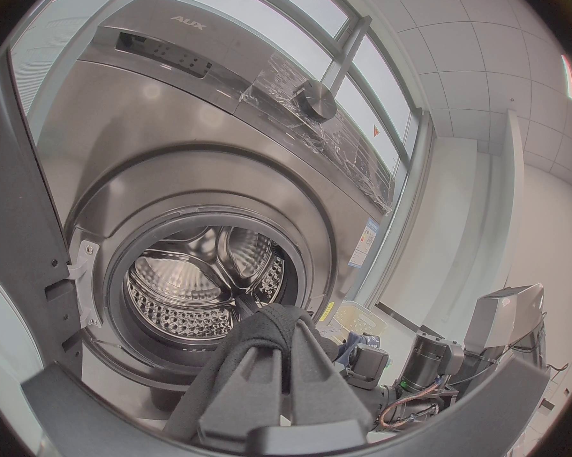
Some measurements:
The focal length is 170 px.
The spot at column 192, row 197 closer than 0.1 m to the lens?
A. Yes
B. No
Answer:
B. No
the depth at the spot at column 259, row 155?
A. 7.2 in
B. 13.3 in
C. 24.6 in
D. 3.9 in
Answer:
A. 7.2 in
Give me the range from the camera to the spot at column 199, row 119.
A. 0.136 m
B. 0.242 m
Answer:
A. 0.136 m
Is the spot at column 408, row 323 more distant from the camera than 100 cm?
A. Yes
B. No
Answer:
A. Yes
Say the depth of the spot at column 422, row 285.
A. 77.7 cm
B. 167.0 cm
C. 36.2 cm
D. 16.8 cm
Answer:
B. 167.0 cm
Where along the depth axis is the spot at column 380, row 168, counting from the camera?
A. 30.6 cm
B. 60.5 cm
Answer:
A. 30.6 cm
